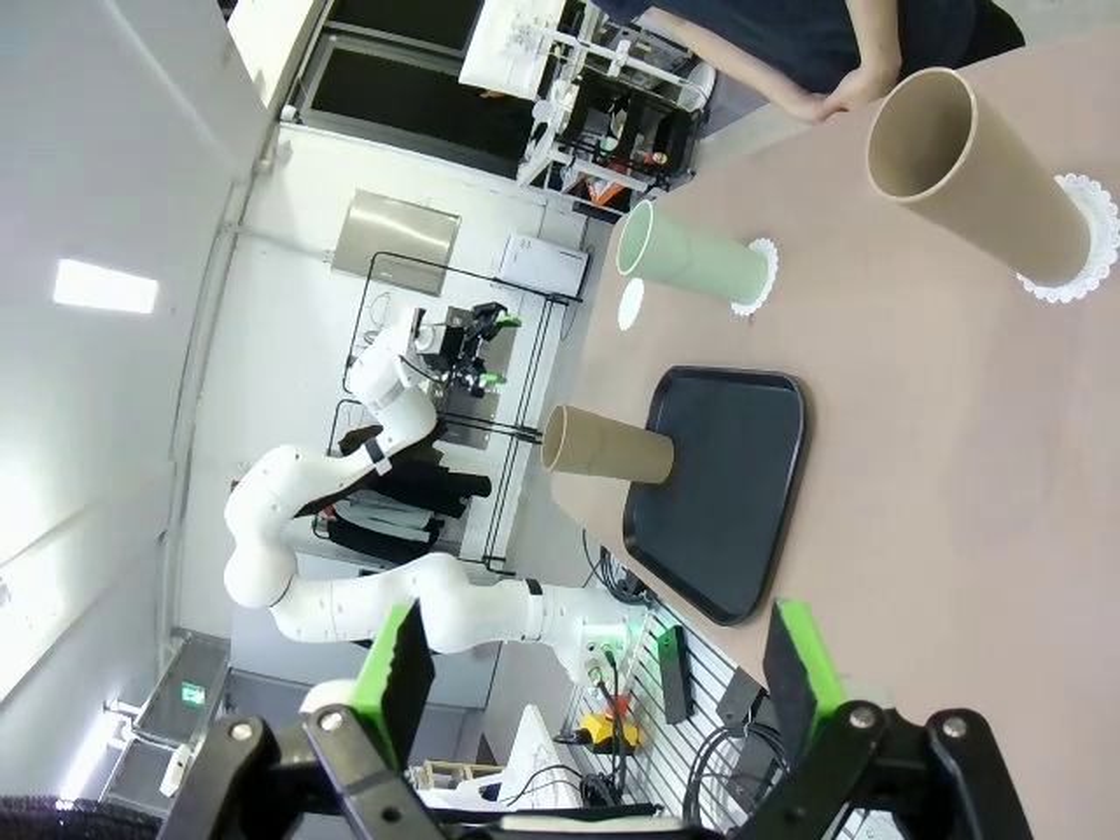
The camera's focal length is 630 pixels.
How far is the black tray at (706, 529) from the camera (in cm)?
72.0
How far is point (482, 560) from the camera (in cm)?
478.4
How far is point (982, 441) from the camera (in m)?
0.373
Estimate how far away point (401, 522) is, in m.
4.298
